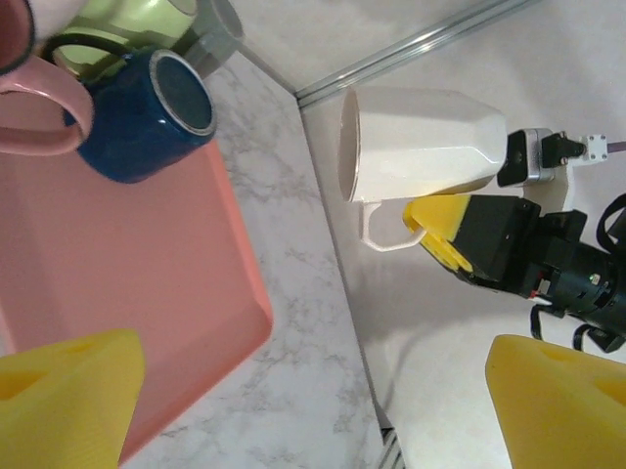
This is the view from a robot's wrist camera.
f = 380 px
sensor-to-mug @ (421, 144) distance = 244 mm
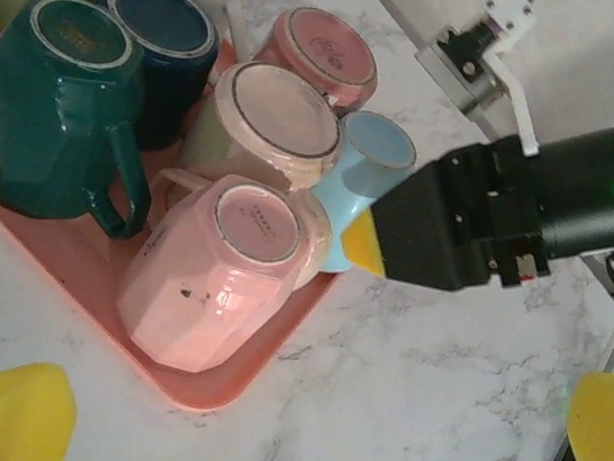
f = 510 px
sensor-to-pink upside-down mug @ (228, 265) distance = 235 mm
